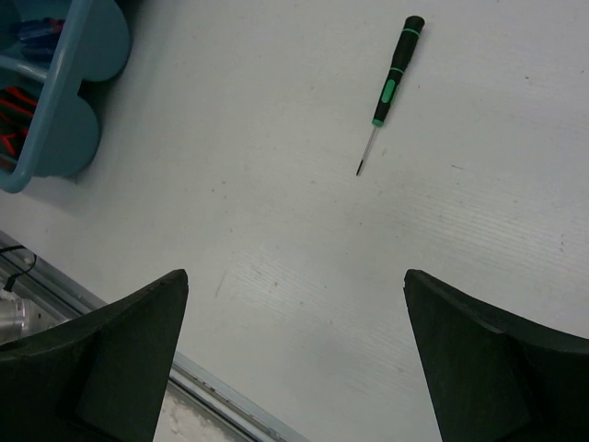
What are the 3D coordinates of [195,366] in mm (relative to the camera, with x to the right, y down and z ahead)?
(-108, 149, 374)

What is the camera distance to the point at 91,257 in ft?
1.46

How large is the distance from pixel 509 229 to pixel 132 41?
0.48m

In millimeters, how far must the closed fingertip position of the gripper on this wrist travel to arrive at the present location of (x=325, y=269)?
187

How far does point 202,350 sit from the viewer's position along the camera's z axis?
14.64 inches

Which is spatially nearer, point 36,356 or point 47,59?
point 36,356

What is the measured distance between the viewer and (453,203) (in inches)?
11.76

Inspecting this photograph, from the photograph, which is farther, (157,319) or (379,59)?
(379,59)

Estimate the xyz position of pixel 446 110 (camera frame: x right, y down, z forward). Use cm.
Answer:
(12.7, -9.7, 30.9)

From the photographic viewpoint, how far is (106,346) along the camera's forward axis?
8.7 cm

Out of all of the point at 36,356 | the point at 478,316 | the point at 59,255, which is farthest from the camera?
the point at 59,255

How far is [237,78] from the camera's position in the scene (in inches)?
15.48

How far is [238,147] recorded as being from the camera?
0.38 m

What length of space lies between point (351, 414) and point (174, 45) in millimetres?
445

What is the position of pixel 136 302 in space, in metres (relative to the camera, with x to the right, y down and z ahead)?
(-0.048, 0.023, 0.107)

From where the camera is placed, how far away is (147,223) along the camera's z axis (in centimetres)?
41.8

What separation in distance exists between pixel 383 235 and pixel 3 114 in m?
0.51

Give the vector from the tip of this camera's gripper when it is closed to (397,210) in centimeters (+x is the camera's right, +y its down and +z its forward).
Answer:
(8.7, -3.5, 16.6)

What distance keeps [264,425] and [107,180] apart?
0.34 metres

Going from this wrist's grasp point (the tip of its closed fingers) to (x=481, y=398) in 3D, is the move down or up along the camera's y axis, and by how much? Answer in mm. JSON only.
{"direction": "down", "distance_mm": 19}

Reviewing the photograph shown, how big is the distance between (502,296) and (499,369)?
0.753ft

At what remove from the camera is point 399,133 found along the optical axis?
321mm

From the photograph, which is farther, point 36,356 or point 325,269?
point 325,269

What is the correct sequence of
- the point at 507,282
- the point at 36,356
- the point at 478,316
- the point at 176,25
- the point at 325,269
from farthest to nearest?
the point at 176,25 → the point at 325,269 → the point at 507,282 → the point at 478,316 → the point at 36,356

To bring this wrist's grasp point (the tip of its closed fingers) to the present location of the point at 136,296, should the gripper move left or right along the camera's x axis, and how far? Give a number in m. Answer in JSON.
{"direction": "left", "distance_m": 0.048}

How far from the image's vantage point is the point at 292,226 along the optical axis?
0.35 meters

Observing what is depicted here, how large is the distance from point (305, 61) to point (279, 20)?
6.0 cm
